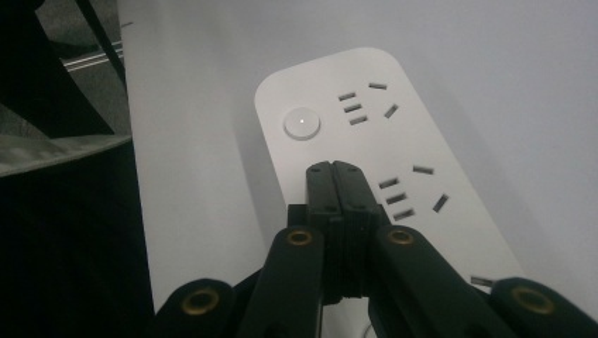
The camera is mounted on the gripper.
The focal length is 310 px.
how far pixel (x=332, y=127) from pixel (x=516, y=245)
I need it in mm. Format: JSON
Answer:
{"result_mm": 97}
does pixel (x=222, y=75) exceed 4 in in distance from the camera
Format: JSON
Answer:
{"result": true}
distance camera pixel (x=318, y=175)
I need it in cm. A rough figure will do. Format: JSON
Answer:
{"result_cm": 9}
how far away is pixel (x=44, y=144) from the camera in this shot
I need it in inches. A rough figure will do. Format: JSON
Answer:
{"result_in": 10}
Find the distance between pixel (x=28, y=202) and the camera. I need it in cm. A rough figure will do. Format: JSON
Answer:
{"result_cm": 19}
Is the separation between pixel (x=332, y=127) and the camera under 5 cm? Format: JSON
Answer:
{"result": false}
